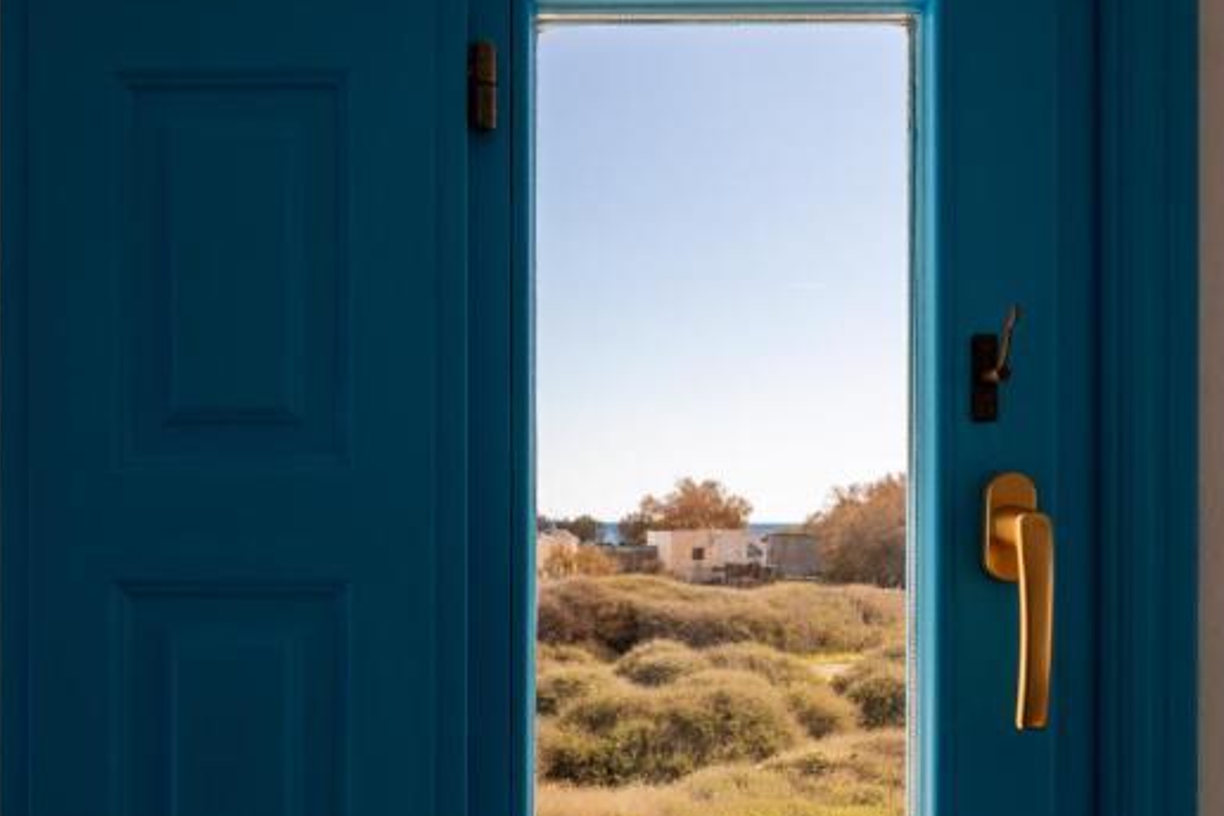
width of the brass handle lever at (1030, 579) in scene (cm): 3.8
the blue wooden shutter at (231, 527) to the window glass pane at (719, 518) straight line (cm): 28.3
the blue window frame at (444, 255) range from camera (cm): 104.5
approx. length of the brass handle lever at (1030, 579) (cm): 14.1
